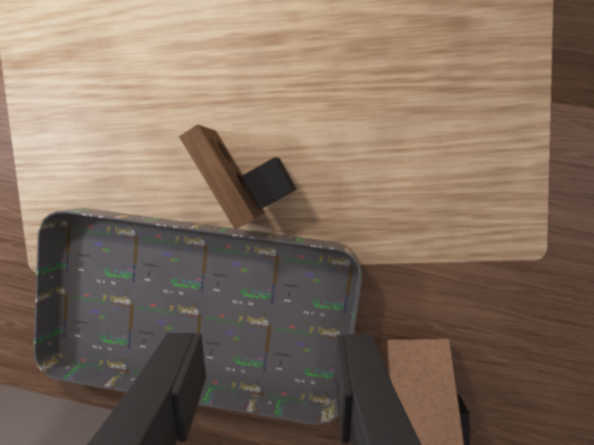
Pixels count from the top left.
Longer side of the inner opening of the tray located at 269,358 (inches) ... 15.7 inches
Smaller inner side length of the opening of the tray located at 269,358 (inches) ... 8.6 inches
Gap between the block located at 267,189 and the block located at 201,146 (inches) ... 0.2 inches
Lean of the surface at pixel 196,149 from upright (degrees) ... 90 deg
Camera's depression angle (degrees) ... 81 deg
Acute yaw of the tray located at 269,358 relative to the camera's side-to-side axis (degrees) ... 7 deg
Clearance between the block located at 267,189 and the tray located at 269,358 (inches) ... 1.3 inches
